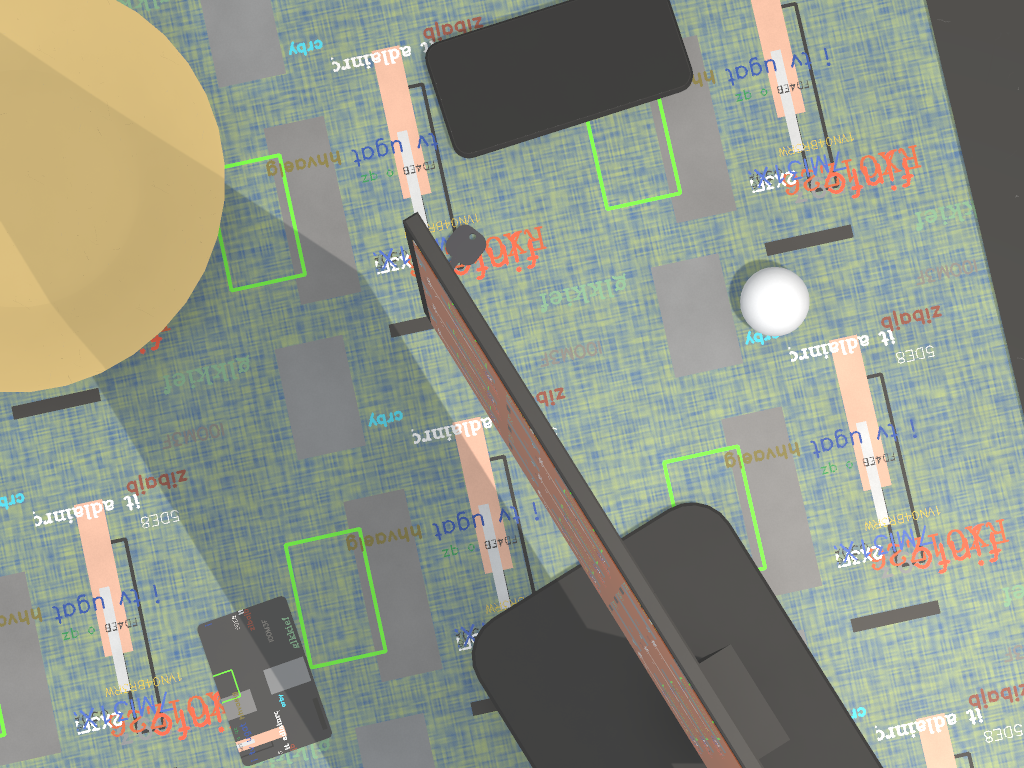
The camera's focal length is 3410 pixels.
how far away is the phone seen at (555,70) from the camera in this shot
[cm] Answer in a sentence.
In camera coordinates, the phone seen at (555,70) has a depth of 199 cm.
What's the z-distance of the key seen at (465,246) from the camera (cm)? Answer in a sentence.
The distance from the camera to the key seen at (465,246) comes out to 198 cm.
From the camera, how far is the ball seen at (774,301) (cm)? Answer in a sentence.
Measured from the camera, the ball seen at (774,301) is 194 cm away.
